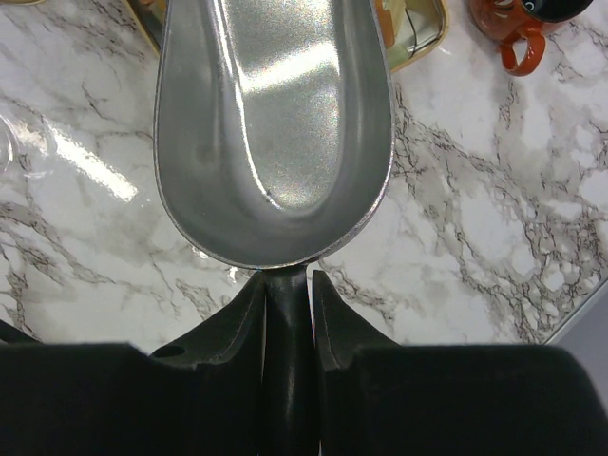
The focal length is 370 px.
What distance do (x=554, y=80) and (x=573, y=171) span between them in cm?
8.7

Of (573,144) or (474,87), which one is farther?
(573,144)

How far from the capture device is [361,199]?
5.26 inches

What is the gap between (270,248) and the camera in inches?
4.90

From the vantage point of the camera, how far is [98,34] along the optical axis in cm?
27.1

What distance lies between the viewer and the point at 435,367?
3.3 cm

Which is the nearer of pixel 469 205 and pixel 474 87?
pixel 474 87

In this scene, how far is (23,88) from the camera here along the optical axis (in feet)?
0.90

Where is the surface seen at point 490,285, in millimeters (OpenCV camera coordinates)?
(181, 55, 365)

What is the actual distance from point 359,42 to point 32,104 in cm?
26.7

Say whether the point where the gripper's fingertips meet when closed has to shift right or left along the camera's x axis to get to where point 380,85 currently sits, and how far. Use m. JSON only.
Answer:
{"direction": "right", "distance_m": 0.032}

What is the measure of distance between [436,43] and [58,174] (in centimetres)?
31.7

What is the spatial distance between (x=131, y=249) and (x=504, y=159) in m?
0.34

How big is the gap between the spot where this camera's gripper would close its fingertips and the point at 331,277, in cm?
19.4

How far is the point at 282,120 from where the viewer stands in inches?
5.69

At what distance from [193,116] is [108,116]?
7.46 inches

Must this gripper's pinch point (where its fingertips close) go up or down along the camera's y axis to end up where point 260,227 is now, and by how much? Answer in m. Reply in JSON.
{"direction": "up", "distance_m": 0.021}

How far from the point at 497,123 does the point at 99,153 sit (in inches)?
13.23

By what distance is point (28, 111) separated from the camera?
27.6cm

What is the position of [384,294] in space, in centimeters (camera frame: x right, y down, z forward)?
(7.3, 6.1, 35.1)

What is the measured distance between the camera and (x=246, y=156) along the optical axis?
0.14 metres

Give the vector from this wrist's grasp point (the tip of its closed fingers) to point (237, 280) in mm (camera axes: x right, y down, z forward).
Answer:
(-54, 25, 179)

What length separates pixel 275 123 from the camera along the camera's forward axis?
0.475 ft

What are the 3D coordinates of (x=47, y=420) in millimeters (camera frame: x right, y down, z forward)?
(-21, 16, 31)

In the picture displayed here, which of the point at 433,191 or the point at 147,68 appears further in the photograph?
the point at 433,191

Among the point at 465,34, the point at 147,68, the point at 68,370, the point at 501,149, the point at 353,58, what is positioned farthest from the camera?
the point at 501,149

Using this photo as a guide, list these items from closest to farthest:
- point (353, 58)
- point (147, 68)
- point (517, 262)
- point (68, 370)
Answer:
point (68, 370) < point (353, 58) < point (147, 68) < point (517, 262)
